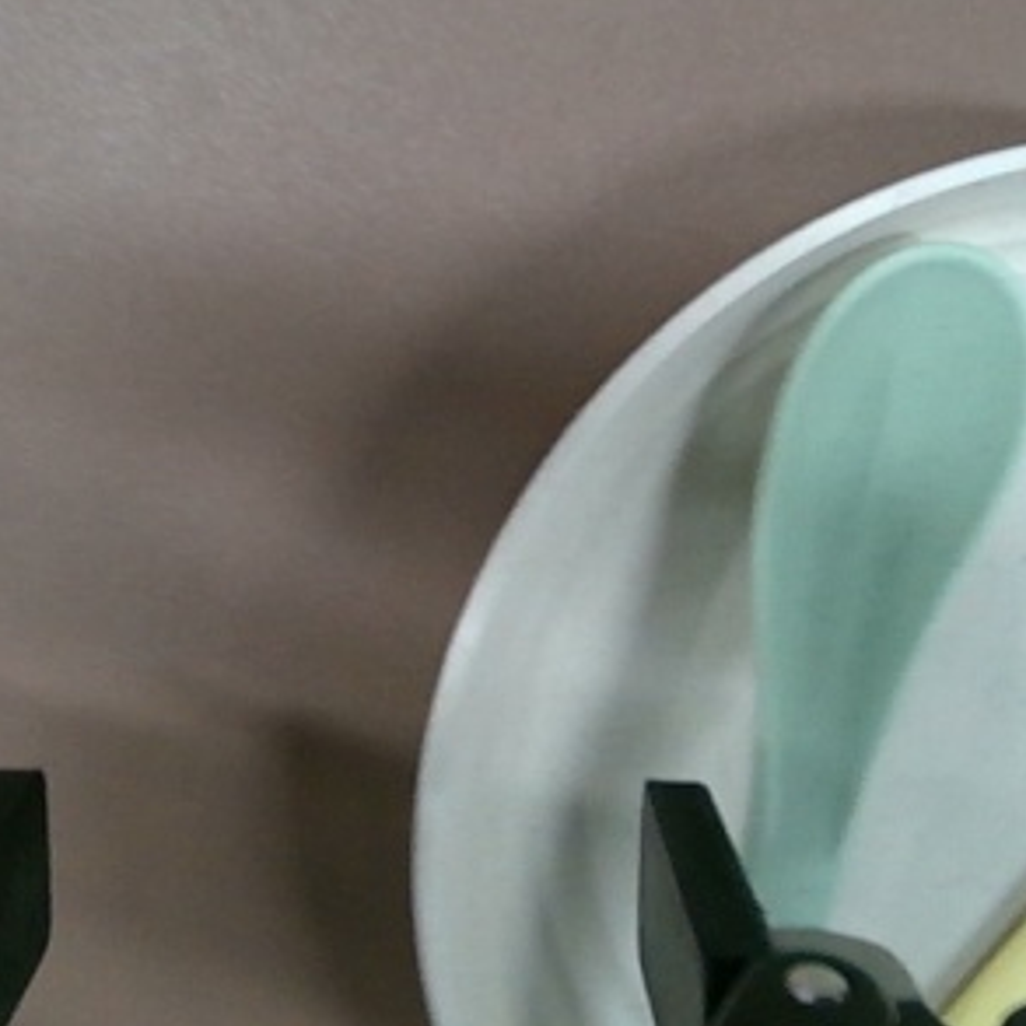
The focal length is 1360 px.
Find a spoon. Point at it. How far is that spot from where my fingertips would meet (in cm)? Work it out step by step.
Where the fingertips would meet: pixel (342, 885), depth ≈ 16.4 cm
Spoon: pixel (901, 407), depth ≈ 19.5 cm
Ahead = object depth - fingertip depth = 19.5 - 16.4 = 3.1 cm
Right of the fingertips ≈ 7.8 cm
Down from the fingertips ≈ -5.7 cm
Distance = sqrt(ahead^2 + right^2 + down^2) = sqrt(3.1^2 + 7.8^2 + (-5.7)^2) = 10.1 cm
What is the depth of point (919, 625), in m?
0.202
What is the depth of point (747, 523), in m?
0.211
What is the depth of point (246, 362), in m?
0.206
